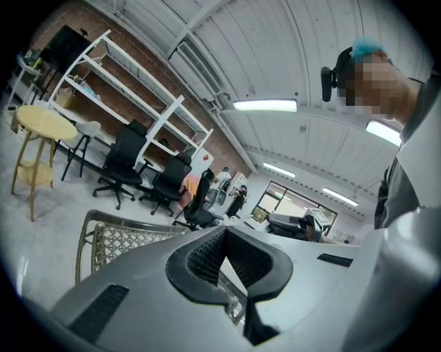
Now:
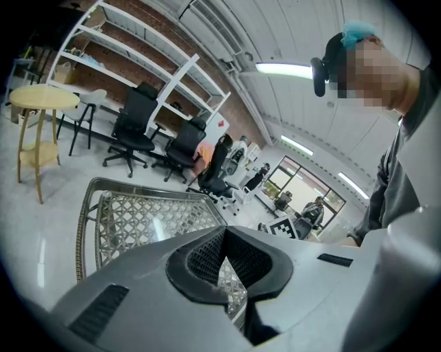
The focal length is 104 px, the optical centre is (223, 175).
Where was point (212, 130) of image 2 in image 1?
[197, 164]
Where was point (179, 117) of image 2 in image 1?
[166, 152]
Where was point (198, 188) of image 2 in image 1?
[184, 221]
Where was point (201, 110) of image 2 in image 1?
[187, 145]
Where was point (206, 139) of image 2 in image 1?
[192, 173]
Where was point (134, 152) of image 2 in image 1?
[123, 185]
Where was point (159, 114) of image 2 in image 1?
[148, 150]
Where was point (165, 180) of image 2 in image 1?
[151, 213]
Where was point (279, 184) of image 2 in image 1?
[268, 209]
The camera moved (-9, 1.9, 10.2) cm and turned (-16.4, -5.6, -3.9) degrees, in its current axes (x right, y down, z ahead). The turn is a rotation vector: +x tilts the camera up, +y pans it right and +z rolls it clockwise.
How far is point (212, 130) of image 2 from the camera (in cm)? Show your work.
Match in image 1: (197, 164)
Lens distortion: small
Without the rotation = (197, 164) rotated by (16.4, 5.6, 3.9) degrees = (208, 131)
Disparity in x = 208 − 212 = -4 px, too small to triangulate
Depth ≈ 225.1 cm
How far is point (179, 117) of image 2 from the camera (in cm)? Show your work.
Match in image 1: (166, 152)
Lens distortion: too large to triangulate
Depth ≈ 217.1 cm
